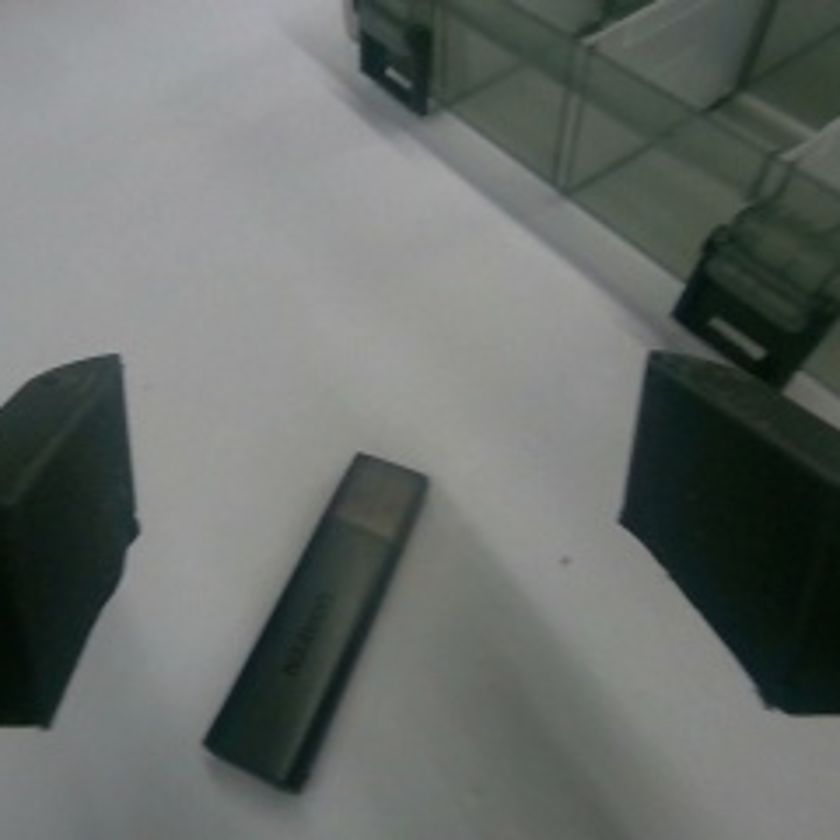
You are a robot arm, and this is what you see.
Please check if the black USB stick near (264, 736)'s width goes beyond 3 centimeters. No
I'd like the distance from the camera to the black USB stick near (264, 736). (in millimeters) 123 millimeters
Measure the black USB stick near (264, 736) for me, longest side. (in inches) 2.4 inches
